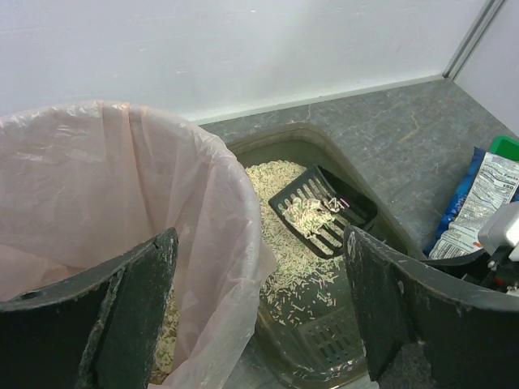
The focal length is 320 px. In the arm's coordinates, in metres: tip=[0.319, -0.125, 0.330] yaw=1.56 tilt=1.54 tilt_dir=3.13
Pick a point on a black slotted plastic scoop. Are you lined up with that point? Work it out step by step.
Black slotted plastic scoop: pixel (318, 184)
Where the gripper would land if lowered vertically: (255, 278)
Gap right in the picture ≈ 0.088 m
Gap up in the picture ≈ 0.198 m
Picture right, in the arm's axes = (cos(yaw), sin(yaw)) = (cos(1.56), sin(1.56)) = (0.011, 1.000)
Picture up, in the arm's axes = (-sin(yaw), cos(yaw)) = (-1.000, 0.011)
Move = gap right × picture right + gap up × picture up = 0.088 × (0.011, 1.000) + 0.198 × (-1.000, 0.011) = (-0.197, 0.090) m
Target = tip + move = (0.319, -0.125) + (-0.197, 0.090) = (0.122, -0.035) m
Distance to move = √((-0.197)² + 0.090²) = 0.217 m
Lined up (within 0.02 m)? 0.217 ≥ 0.02, so no
